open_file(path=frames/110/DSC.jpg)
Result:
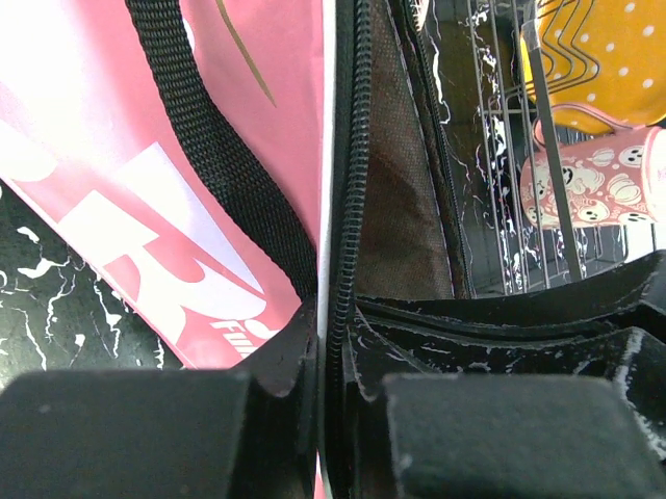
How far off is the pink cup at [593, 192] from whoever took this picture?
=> 37.3 cm
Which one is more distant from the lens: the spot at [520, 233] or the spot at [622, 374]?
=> the spot at [520, 233]
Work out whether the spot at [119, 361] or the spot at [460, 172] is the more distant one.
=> the spot at [460, 172]
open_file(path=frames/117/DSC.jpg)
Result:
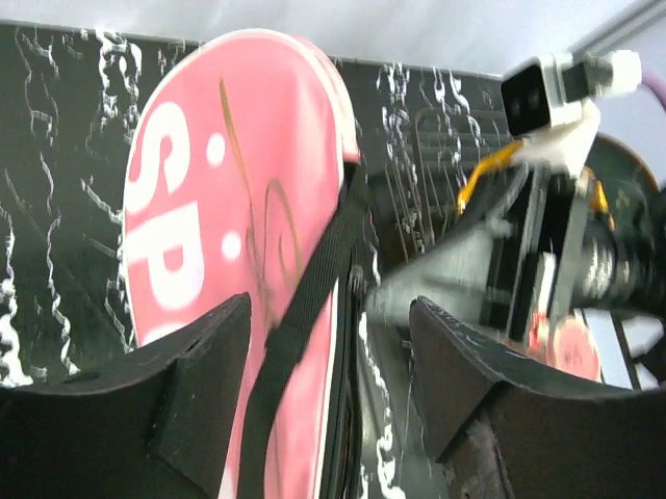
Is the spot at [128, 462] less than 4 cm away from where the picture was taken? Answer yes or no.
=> no
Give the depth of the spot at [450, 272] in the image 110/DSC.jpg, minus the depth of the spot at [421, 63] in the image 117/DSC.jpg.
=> -39.9 cm
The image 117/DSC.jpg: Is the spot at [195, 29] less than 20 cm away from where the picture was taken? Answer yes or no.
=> no
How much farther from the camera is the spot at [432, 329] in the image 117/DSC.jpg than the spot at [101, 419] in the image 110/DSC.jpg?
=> 8.7 cm
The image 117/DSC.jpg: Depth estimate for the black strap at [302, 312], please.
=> 22.4 cm
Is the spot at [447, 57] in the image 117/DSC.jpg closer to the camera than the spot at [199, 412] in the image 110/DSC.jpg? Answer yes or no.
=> no
